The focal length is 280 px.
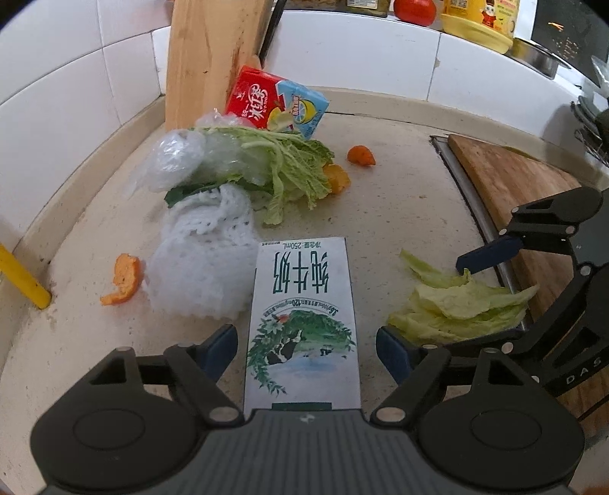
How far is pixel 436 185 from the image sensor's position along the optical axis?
0.284m

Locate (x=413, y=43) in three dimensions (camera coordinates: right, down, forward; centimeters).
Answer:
(15.8, -32.5, 30.1)

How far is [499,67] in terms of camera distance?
29.3cm

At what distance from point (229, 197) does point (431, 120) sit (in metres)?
0.382

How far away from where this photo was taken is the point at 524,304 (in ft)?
0.552

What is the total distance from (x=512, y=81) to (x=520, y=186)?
8.95 inches

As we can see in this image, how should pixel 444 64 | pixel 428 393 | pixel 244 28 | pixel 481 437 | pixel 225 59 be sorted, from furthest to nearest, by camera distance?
pixel 444 64
pixel 225 59
pixel 244 28
pixel 428 393
pixel 481 437

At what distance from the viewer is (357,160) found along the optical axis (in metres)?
0.293

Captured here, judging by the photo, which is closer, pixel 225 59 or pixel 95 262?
pixel 95 262

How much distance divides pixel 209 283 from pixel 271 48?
0.375 metres

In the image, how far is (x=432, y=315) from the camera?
16.9 cm

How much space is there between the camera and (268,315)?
13.0 centimetres

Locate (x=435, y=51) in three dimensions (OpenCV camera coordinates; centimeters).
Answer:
(19.3, -31.9, 30.4)

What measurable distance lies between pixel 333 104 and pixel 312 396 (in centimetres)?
41.4

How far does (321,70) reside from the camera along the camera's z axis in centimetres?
35.7

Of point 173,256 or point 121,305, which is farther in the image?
point 121,305

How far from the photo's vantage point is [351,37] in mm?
310

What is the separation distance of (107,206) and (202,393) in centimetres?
28.6

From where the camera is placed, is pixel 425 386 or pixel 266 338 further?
pixel 266 338

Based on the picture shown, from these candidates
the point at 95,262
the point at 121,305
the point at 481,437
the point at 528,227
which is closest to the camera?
the point at 481,437

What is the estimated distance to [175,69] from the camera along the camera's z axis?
0.854 feet

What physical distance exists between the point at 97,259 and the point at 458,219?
344 mm

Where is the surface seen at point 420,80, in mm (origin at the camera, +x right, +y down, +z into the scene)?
(177, -286, 347)
